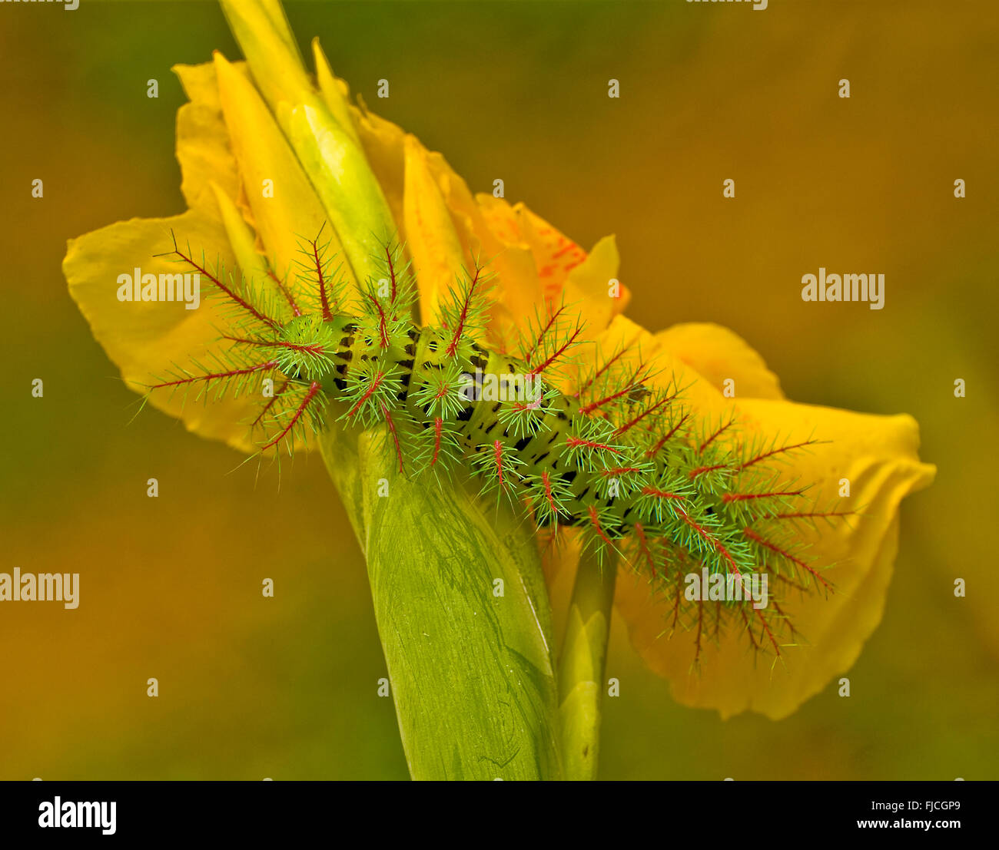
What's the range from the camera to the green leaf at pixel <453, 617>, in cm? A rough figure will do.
11 cm

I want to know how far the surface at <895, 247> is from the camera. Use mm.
157 mm

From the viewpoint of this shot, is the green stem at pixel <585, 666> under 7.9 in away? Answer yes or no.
yes

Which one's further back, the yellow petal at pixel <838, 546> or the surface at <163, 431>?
the surface at <163, 431>

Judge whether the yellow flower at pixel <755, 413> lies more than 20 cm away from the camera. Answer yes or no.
no

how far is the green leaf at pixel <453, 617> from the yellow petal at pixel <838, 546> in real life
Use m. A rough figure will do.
0.04 m

